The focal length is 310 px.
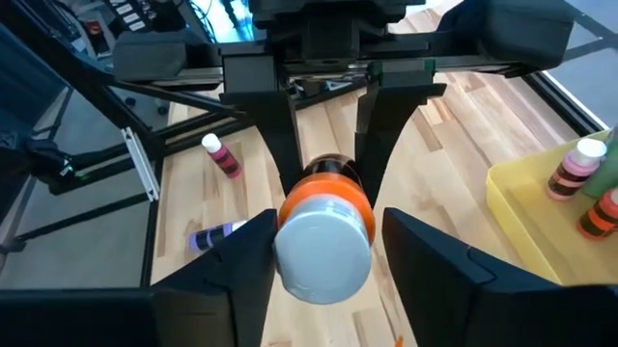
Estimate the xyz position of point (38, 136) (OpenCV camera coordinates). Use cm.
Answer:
(-218.5, -27.1, 252.7)

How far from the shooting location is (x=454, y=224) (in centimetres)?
44.9

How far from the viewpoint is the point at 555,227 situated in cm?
41.0

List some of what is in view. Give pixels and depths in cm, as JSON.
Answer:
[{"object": "white cap", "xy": [323, 253], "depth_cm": 8.2}]

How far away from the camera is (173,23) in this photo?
1550mm

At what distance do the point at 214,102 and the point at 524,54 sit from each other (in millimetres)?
570

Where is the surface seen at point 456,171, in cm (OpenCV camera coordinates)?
(23.3, 0.2, 49.3)

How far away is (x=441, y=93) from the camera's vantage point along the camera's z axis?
0.13 meters

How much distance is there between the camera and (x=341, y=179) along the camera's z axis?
0.364 feet

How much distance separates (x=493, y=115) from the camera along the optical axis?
0.53 m

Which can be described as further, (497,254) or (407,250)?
(497,254)

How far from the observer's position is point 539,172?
0.43m

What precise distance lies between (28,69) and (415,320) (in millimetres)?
3544

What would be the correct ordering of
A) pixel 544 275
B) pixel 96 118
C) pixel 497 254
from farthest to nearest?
pixel 96 118, pixel 497 254, pixel 544 275

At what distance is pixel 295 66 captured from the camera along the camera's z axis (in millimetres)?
145

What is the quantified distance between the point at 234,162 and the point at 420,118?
35.2 centimetres

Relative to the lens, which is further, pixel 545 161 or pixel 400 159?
pixel 400 159

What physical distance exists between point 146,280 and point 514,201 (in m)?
0.59
